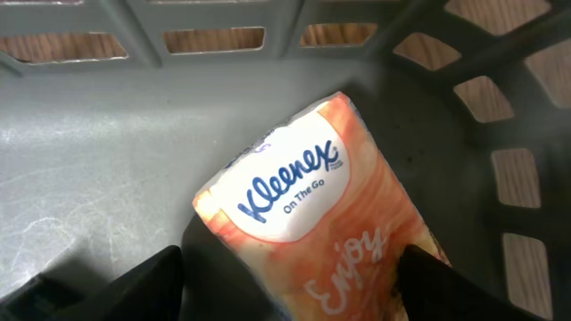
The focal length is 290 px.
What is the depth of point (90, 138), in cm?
9.1
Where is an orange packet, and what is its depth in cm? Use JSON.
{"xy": [306, 206], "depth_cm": 7.8}
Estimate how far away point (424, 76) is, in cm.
10.6
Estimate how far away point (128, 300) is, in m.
0.066
